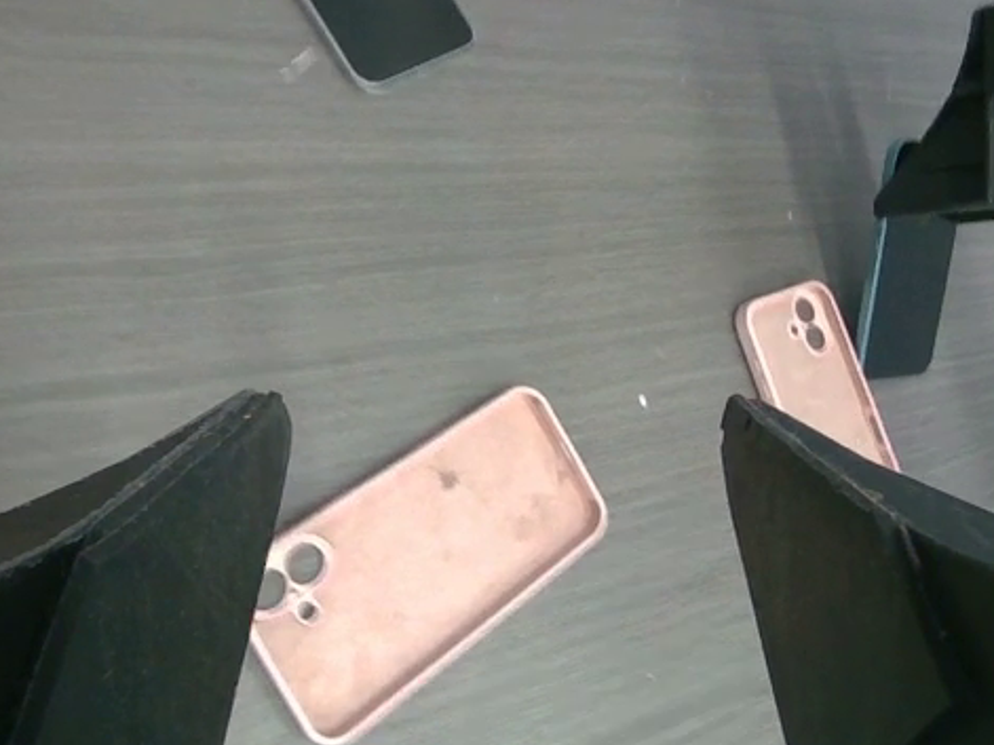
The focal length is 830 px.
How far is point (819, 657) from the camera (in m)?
0.104
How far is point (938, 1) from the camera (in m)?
0.657
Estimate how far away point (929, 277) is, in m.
0.519
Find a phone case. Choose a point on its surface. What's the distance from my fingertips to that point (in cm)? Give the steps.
Where the fingertips would meet: at (502, 418), depth ≈ 14.9 cm
Phone case: at (404, 570), depth ≈ 35.4 cm
Ahead = object depth − fingertip depth = 35.4 − 14.9 = 20.5 cm
Right of the fingertips ≈ -4.7 cm
Down from the fingertips ≈ 9.0 cm
Distance = √(ahead² + right² + down²) = √(20.5² + (-4.7)² + 9.0²) = 22.9 cm
